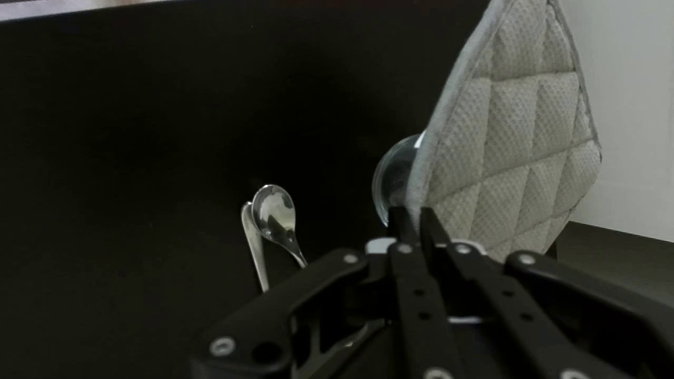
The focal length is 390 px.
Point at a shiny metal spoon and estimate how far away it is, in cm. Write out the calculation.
Location: (274, 208)
Edges: (259, 232), (295, 224)
Size in pixels = sqrt((295 - 259)^2 + (232 - 224)^2) = 37 px
True size ≈ 2.9 cm
Depth = focal length * true size / size in pixels = 390 * 2.9 / 37 = 30.6 cm
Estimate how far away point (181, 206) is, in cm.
26.6
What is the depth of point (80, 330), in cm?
24.5
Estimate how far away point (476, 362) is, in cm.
8.2
